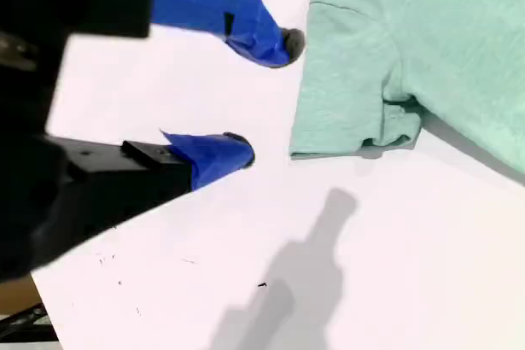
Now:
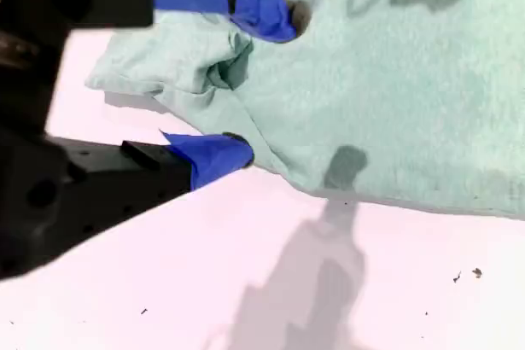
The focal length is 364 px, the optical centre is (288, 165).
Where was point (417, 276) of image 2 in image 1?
out of view
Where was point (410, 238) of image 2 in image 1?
out of view
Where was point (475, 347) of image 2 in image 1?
out of view
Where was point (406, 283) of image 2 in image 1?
out of view
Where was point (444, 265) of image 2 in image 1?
out of view
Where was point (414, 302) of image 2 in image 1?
out of view
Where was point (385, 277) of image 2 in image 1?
out of view
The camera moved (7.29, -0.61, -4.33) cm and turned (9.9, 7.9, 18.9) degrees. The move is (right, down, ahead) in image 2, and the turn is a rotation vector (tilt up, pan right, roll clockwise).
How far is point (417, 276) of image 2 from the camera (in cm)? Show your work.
In image 1: out of view, so can't triangulate
Estimated depth ≈ 14.4 cm
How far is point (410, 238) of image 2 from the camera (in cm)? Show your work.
In image 1: out of view, so can't triangulate
Estimated depth ≈ 14.8 cm
